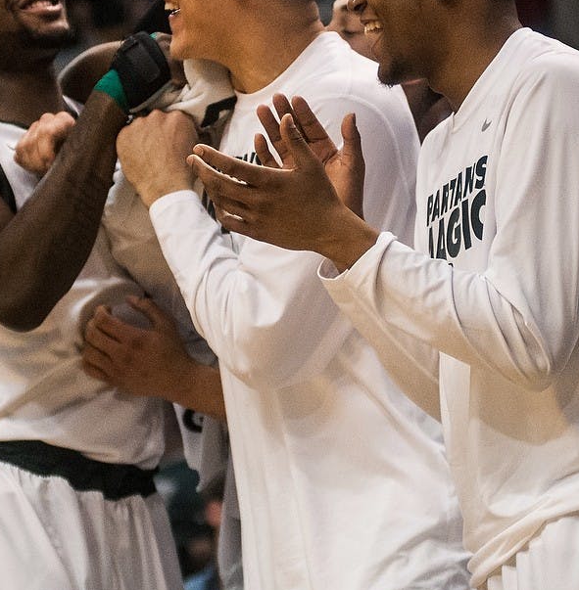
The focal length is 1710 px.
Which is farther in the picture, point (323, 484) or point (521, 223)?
point (323, 484)

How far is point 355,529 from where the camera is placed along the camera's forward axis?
128 inches

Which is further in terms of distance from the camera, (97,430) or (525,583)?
(97,430)

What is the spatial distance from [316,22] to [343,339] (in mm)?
714

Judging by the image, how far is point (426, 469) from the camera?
10.8ft

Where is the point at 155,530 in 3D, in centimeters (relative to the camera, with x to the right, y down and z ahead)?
(-30, 53, 386)

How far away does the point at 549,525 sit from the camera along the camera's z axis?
2.67 meters

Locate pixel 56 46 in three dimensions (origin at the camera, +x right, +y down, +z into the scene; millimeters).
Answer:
(-535, -571, 3914)

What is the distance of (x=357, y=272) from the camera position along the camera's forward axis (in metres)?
2.69

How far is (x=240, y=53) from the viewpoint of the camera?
3.56m

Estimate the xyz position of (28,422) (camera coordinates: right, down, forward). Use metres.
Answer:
(-0.56, 0.28, 3.72)

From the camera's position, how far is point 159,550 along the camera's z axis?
3845mm

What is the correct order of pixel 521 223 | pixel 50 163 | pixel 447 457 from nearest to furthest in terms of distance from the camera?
pixel 521 223 < pixel 447 457 < pixel 50 163

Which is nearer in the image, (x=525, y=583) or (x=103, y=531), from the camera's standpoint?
(x=525, y=583)

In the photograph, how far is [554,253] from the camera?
2612 millimetres

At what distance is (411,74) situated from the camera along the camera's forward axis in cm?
300

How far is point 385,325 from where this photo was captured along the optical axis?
2737 millimetres

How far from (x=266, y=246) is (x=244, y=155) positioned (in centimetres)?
35

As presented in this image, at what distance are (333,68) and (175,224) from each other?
47 cm

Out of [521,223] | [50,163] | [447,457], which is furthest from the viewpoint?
[50,163]

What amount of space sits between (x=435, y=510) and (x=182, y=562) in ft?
14.4

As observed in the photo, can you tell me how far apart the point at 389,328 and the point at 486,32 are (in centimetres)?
57

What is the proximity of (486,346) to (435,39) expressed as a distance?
628 millimetres
